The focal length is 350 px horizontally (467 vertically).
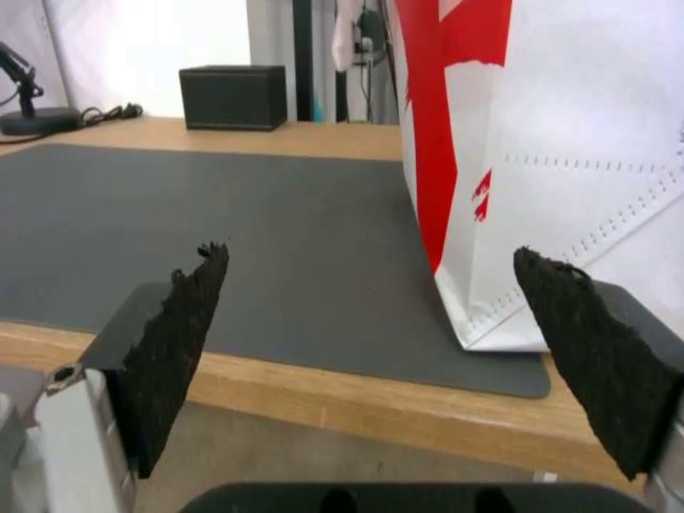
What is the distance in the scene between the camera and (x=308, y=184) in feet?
1.595

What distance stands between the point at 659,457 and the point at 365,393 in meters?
0.148

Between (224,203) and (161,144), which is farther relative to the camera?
(161,144)

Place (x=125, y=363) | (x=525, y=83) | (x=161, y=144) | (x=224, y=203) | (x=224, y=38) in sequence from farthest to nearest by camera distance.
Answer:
(x=224, y=38), (x=161, y=144), (x=224, y=203), (x=525, y=83), (x=125, y=363)

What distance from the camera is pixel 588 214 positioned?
0.642ft

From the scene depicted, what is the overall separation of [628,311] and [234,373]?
20.6 centimetres

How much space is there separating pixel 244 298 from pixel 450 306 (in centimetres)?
16.0

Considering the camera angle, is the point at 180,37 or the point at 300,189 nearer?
the point at 300,189

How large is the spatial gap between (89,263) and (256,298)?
0.181 metres

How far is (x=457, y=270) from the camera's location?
0.230 meters

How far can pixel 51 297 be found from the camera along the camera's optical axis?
291 millimetres

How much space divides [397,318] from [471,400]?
0.070m

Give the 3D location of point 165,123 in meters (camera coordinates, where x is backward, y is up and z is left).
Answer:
(-0.834, 0.243, 0.428)

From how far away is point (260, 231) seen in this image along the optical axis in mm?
374

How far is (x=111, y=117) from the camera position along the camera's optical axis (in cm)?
84.9

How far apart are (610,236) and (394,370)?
5.46 inches

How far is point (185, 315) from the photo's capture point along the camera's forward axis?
0.097 meters

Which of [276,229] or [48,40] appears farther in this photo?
[48,40]

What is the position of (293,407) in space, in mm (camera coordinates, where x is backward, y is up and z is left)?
(-217, -70, 31)

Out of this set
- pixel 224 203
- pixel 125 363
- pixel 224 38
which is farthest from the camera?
pixel 224 38

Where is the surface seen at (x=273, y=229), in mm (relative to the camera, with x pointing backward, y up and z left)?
(-376, 22, 75)

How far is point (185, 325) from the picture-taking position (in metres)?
0.097

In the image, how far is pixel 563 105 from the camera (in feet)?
0.599
